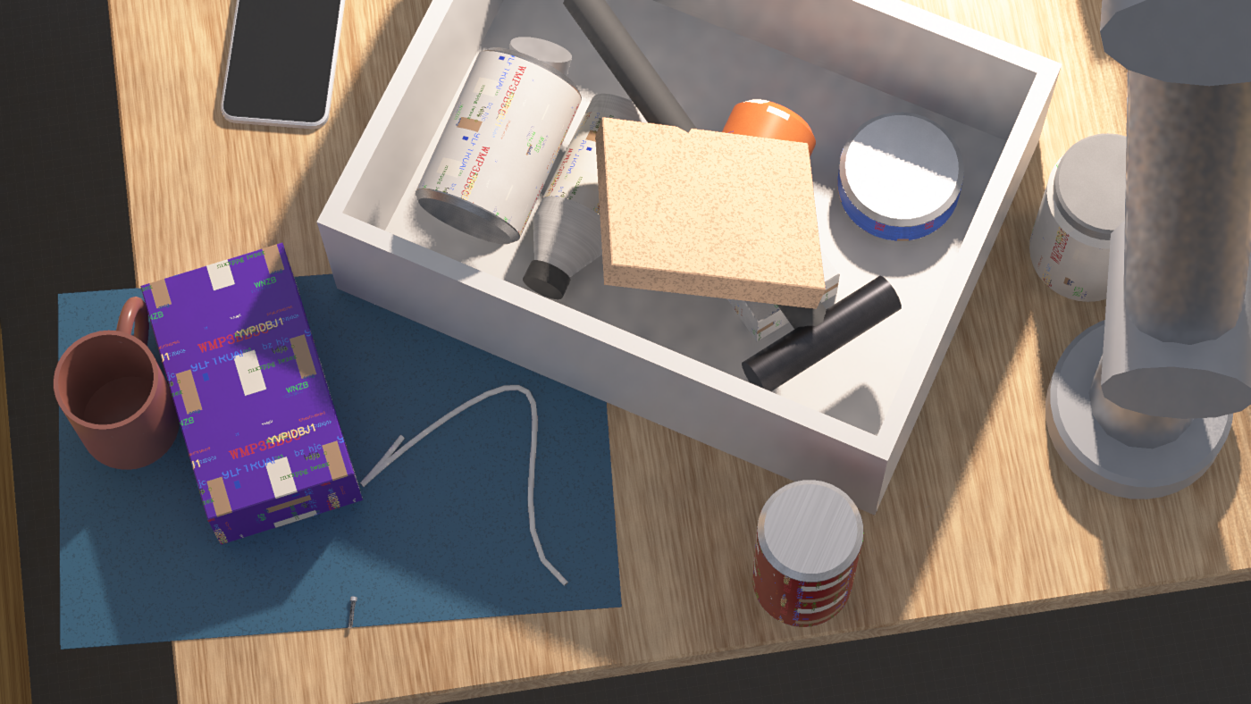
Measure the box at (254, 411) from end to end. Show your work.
Physical span ≈ 18.1 cm
Opposite edges: (209, 264), (289, 523)
Apparent span = sqrt((289 - 209)^2 + (523 - 264)^2) = 271 px
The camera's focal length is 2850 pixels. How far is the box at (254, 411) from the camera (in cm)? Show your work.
Distance from the camera = focal length * physical span / apparent span = 2850 * 18.1 / 271 = 190.4 cm
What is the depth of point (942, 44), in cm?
190.1
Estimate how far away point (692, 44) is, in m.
2.019
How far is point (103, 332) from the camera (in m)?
1.862
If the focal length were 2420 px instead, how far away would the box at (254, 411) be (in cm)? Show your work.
Distance from the camera = focal length * physical span / apparent span = 2420 * 18.1 / 271 = 161.6 cm
